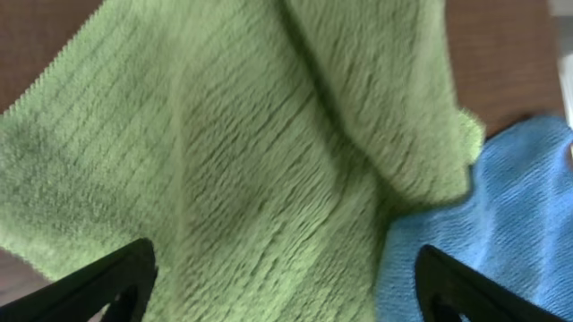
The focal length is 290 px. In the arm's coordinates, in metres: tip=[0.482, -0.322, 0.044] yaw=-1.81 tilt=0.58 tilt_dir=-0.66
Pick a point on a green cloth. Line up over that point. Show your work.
Green cloth: at (231, 128)
Spot straight below the gripper: (257, 239)
Error right in the image ≈ -0.014 m
Error up in the image ≈ 0.054 m
Image right, in the arm's axes = (cos(yaw), sin(yaw)) = (cos(-1.81), sin(-1.81)) = (-0.237, -0.972)
Image up, in the arm's axes = (-sin(yaw), cos(yaw)) = (0.972, -0.237)
Move = error right × image right + error up × image up = -0.014 × (-0.237, -0.972) + 0.054 × (0.972, -0.237) = (0.056, 0.001) m
New position = tip + move = (0.482, -0.322) + (0.056, 0.001) = (0.538, -0.321) m
Distance to move = √(0.056² + 0.001²) = 0.056 m
Lined up already (within 0.02 m)? 0.056 ≥ 0.02, so no
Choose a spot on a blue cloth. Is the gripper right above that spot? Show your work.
Blue cloth: at (504, 232)
Spot straight below the gripper: (257, 239)
Error right in the image ≈ 0.139 m
Error up in the image ≈ 0.002 m
Image right, in the arm's axes = (cos(yaw), sin(yaw)) = (cos(-1.81), sin(-1.81)) = (-0.237, -0.972)
Image up, in the arm's axes = (-sin(yaw), cos(yaw)) = (0.972, -0.237)
Move = error right × image right + error up × image up = 0.139 × (-0.237, -0.972) + 0.002 × (0.972, -0.237) = (-0.031, -0.136) m
New position = tip + move = (0.482, -0.322) + (-0.031, -0.136) = (0.451, -0.458) m
Distance to move = √((-0.031)² + (-0.136)²) = 0.139 m
Lined up (within 0.02 m)? 0.139 ≥ 0.02, so no
